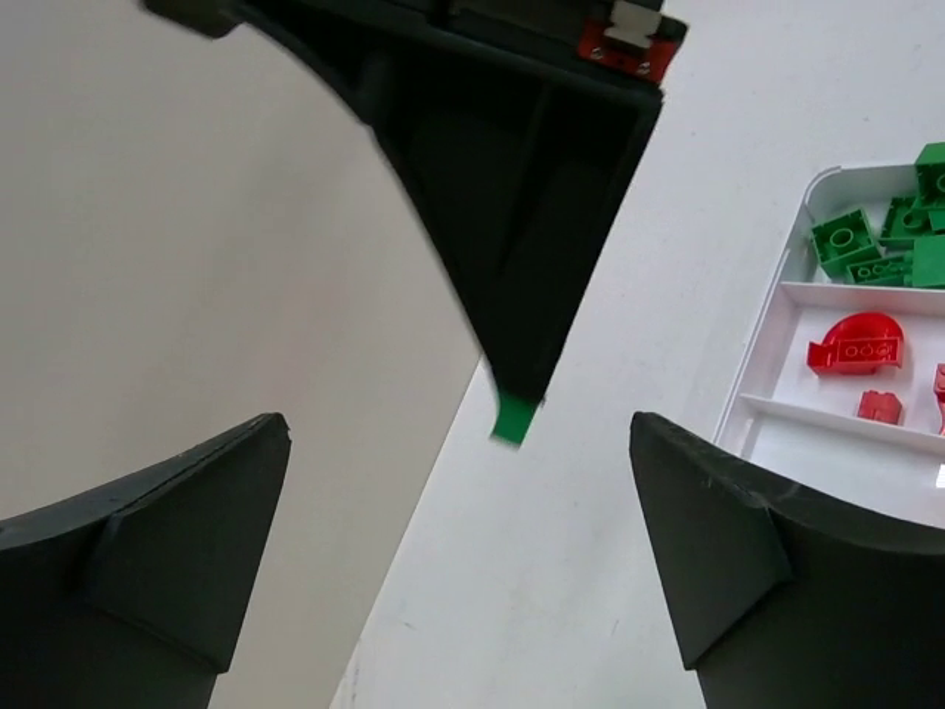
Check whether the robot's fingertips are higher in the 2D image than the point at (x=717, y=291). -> No.
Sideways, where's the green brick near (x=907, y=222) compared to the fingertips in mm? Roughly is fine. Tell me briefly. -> It's 273 millimeters to the right.
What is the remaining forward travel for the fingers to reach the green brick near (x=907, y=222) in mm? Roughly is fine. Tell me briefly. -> It's 207 millimeters.
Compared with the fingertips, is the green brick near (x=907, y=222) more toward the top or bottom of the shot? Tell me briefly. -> The green brick near (x=907, y=222) is nearer the top of the shot than the fingertips.
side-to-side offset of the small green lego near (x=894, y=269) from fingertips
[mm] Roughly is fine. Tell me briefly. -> Roughly 261 millimeters to the right.
